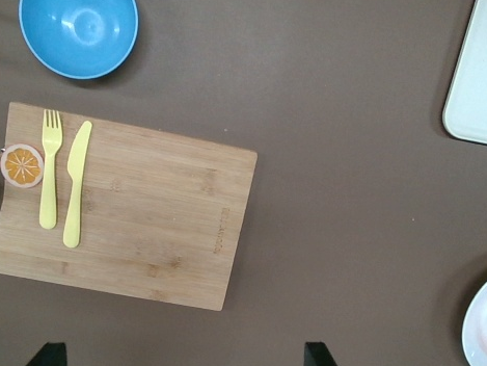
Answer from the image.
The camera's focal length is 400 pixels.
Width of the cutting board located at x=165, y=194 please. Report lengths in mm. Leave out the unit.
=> 323
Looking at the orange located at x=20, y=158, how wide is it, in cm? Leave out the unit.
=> 5.6
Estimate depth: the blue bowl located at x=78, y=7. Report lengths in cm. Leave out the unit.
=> 49.0
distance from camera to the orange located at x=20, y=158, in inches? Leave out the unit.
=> 20.7
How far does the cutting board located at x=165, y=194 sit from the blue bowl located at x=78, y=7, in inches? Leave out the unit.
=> 10.1
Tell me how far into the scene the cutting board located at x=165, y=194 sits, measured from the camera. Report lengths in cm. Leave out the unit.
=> 54.8
